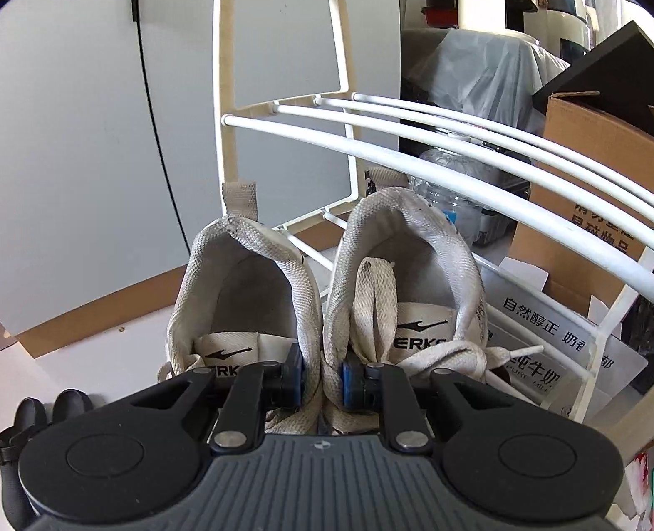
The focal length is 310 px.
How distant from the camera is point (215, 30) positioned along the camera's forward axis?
0.750 feet

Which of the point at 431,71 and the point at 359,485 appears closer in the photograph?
the point at 359,485

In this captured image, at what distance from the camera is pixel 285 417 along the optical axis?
0.321 ft

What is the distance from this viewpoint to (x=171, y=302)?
0.59 metres

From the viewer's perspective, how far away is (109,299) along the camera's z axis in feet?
1.67

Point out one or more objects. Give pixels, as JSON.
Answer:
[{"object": "water bottle", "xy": [454, 197]}, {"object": "white wire shoe rack", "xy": [409, 156]}]

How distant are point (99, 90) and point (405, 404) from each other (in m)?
0.53

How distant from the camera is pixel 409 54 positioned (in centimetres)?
64.3

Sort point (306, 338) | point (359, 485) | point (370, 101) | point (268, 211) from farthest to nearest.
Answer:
1. point (268, 211)
2. point (370, 101)
3. point (306, 338)
4. point (359, 485)

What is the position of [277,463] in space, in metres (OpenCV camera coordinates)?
(-0.009, 0.036, 0.048)

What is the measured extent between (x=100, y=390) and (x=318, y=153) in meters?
0.63

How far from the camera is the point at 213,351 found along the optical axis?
0.12 metres

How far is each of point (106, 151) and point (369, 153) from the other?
0.45 m

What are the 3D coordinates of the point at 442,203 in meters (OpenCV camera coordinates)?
(0.259, -0.139, 0.647)

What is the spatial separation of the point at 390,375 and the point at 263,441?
0.04 m

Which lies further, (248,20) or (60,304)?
(60,304)

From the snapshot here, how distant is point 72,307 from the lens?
1.516 ft

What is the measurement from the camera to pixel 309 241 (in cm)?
69.4
